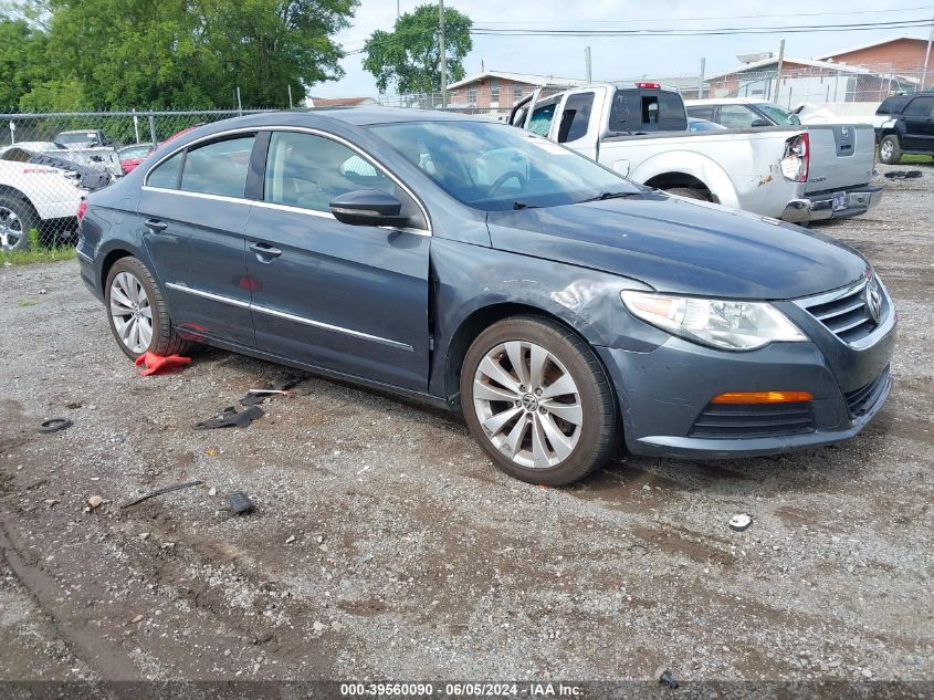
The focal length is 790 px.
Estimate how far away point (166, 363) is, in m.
5.289
